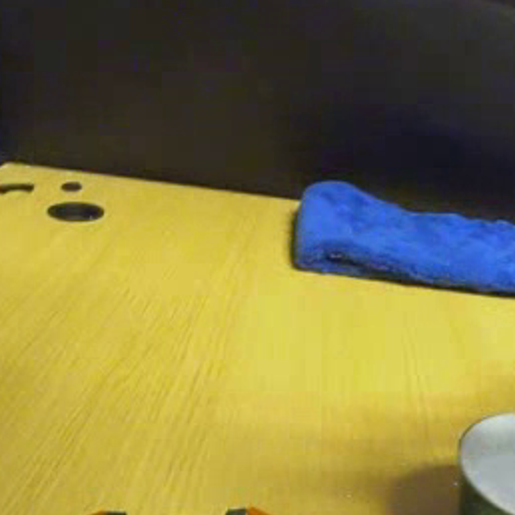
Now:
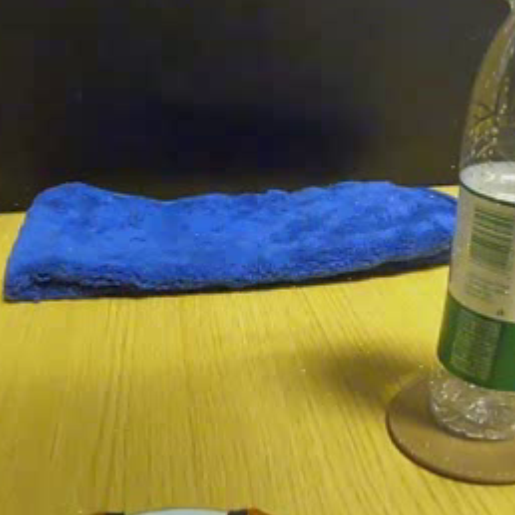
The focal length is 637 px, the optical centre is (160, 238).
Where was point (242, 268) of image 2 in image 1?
[491, 277]
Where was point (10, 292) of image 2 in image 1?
[301, 262]
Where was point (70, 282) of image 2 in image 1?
[356, 262]
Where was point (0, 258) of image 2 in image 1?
[281, 232]
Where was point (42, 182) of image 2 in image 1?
[303, 175]
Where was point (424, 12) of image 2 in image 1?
out of view
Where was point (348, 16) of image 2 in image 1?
out of view
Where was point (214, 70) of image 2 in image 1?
[481, 111]
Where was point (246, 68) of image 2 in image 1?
[505, 115]
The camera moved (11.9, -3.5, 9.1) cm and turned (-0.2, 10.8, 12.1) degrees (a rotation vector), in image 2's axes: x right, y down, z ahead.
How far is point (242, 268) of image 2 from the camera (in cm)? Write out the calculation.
Match in image 1: (491, 277)
Lens distortion: too large to triangulate
Estimated depth ≈ 41.5 cm
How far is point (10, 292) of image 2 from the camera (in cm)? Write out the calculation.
Match in image 1: (301, 262)
Lens distortion: too large to triangulate
Estimated depth ≈ 42.0 cm
